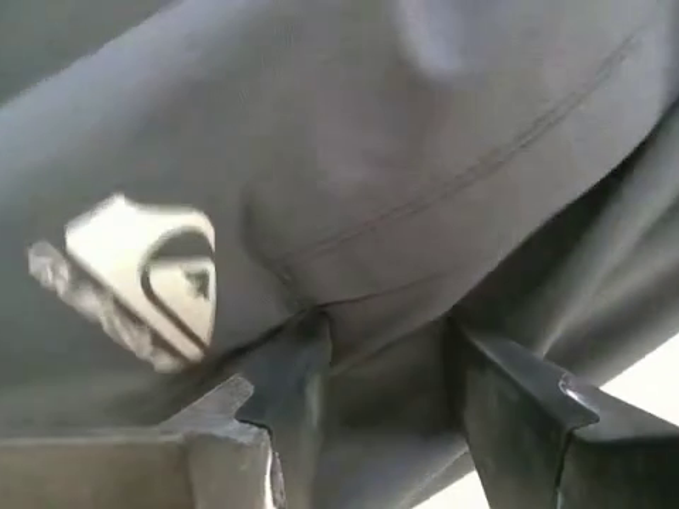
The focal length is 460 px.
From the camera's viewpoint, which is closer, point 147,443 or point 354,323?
point 147,443

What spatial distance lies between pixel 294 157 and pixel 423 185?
0.026m

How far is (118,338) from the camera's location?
0.098m

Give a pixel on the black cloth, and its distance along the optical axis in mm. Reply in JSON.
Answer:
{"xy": [374, 318], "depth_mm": 97}

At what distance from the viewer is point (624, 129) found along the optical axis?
91mm

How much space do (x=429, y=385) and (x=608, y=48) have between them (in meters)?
0.080

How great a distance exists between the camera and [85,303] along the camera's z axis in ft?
0.310

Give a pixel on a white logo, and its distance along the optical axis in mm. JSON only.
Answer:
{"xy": [142, 283], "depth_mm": 94}

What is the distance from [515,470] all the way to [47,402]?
9.6cm

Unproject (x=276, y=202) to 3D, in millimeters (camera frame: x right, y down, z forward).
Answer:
(-13, -10, 92)

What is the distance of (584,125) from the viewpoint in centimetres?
9.0

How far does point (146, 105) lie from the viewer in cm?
8.6

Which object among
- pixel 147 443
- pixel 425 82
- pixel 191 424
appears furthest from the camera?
pixel 425 82

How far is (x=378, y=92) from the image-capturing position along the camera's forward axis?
88 millimetres

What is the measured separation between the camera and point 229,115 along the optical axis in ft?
0.290

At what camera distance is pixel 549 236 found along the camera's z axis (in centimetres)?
9.7

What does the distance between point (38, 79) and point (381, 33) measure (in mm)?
68

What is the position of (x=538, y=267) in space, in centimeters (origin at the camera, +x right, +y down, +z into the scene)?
(4.3, 0.3, 9.9)
